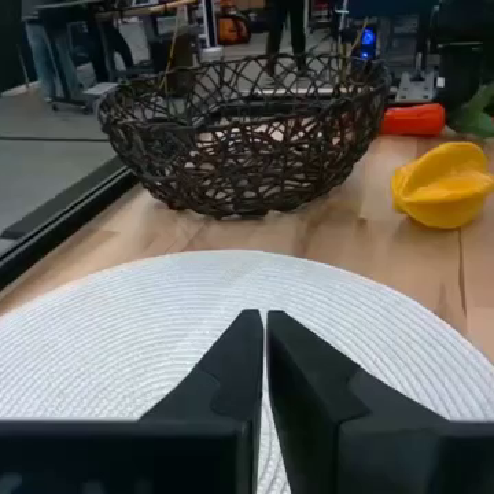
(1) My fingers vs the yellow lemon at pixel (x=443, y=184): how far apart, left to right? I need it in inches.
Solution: 7.1 in to the right.
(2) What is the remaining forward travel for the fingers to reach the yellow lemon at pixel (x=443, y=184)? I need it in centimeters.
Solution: 28.7 cm.
